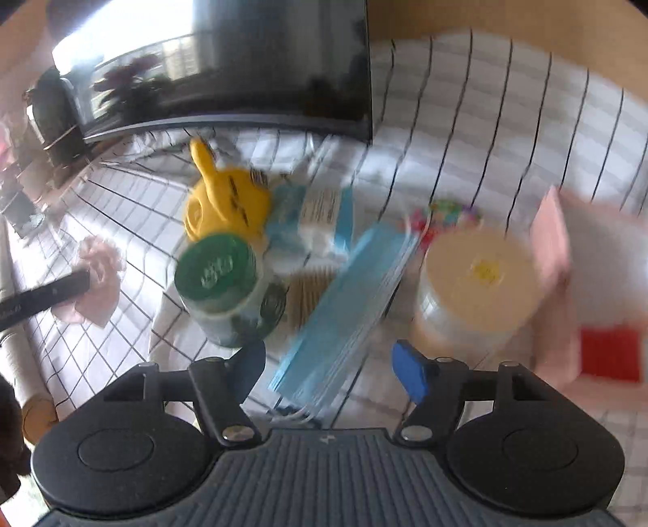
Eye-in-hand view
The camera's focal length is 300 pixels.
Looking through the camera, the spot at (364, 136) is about 0.261m away.
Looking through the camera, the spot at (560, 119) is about 0.231m away.
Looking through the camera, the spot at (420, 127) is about 0.309m away.
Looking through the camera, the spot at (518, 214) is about 0.291m away.
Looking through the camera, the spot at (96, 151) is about 0.597m away.
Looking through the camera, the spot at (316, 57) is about 0.222m away.
